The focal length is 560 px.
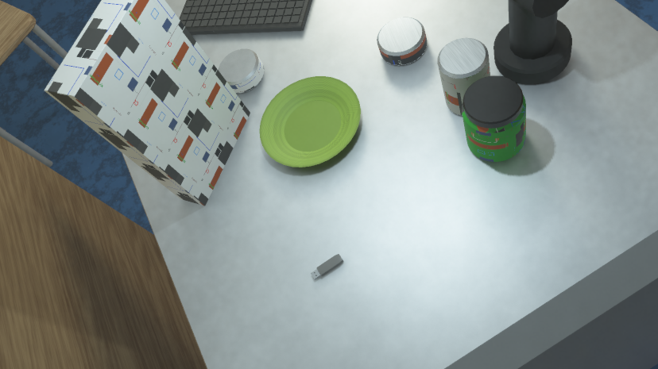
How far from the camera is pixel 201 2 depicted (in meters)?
1.211

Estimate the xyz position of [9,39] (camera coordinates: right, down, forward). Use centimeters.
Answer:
(-114.1, -52.0, 200.0)

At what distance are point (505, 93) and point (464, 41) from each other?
0.114 meters

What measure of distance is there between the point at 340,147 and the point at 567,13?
440 millimetres

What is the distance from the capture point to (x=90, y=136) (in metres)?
2.324

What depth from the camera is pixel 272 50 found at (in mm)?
1104

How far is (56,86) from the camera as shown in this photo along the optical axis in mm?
716

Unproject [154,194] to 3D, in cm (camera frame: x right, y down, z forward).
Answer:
(-32.2, 1.9, 103.1)

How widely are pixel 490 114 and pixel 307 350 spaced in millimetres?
424

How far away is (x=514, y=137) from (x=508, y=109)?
0.054 meters

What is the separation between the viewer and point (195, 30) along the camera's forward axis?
46.41 inches

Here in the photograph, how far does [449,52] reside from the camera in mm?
838

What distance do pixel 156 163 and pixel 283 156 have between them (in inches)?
8.47

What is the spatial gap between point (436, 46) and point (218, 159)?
1.421ft

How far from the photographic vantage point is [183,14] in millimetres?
1208

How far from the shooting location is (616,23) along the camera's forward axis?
0.901 meters

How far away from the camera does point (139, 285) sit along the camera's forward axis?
1575mm

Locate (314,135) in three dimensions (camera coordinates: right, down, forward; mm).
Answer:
(-26, -86, 977)
